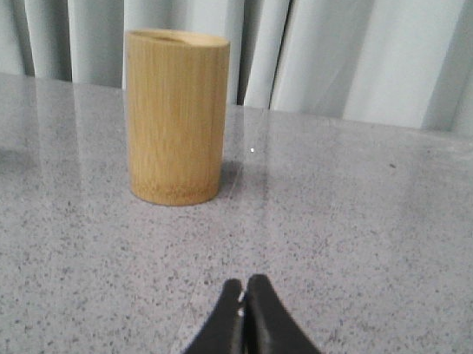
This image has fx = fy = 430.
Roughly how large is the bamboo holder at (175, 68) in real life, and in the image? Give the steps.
True size ≈ 14.6 cm
Opposite edges: (177, 31), (177, 205)
Apparent size = 205 - 31 = 174 px
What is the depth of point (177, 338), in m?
0.22
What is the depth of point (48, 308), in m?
0.23
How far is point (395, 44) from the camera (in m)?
0.63
